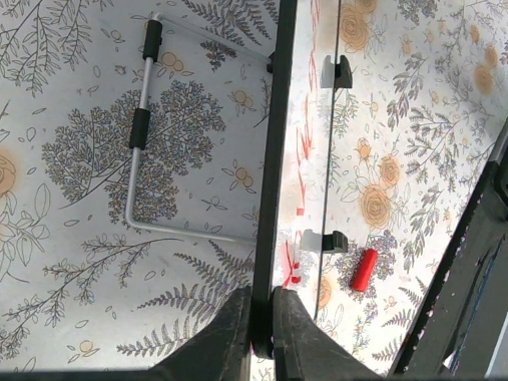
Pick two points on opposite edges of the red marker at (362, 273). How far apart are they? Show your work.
Real size ≈ 4.1 cm
Endpoints: (356, 289), (374, 250)
Size in the image = √((374 − 356)² + (289 − 250)²) = 43 px
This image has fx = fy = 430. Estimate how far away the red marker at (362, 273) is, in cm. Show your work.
Depth = focal length × real size / size in the image = 430 × 4.1 / 43 = 41.0 cm
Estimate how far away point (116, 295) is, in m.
0.277
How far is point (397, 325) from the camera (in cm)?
41.9
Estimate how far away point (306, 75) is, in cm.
17.4
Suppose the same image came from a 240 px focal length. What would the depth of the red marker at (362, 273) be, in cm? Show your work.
Depth = focal length × real size / size in the image = 240 × 4.1 / 43 = 22.9 cm
